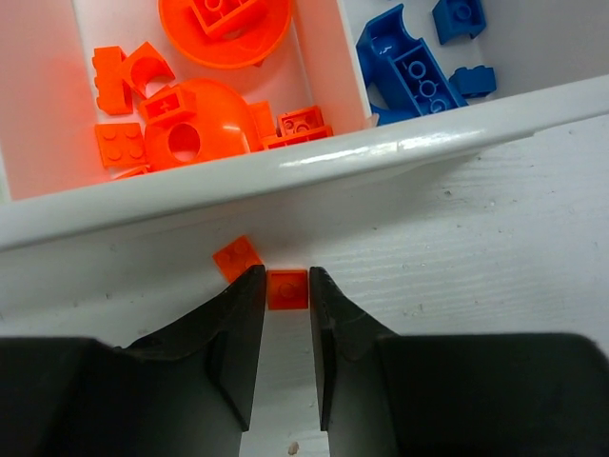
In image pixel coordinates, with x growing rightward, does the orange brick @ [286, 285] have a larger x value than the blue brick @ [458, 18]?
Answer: No.
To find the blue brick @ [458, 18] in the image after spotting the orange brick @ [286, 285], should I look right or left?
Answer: Right.
